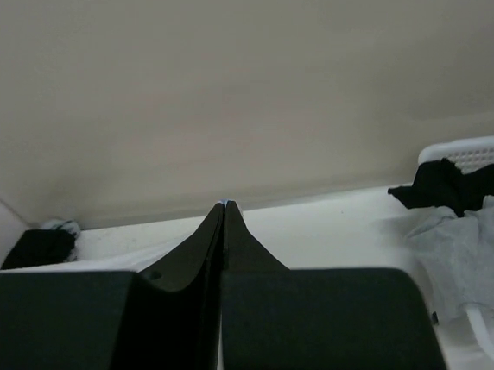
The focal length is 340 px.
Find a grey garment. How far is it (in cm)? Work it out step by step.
Pixel: (465, 253)
Edges: (458, 218), (482, 304)
Size in the image = sqrt((482 - 458)**2 + (304 - 218)**2) = 89 px
Real size ~ 11.0 cm
Distance = focal length * real size / size in the image = 340 * 11.0 / 89 = 42.0 cm
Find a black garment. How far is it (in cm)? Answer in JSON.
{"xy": [440, 185], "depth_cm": 49.6}
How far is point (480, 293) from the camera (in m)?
0.395
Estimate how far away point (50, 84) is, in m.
0.575
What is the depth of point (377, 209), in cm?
63.1
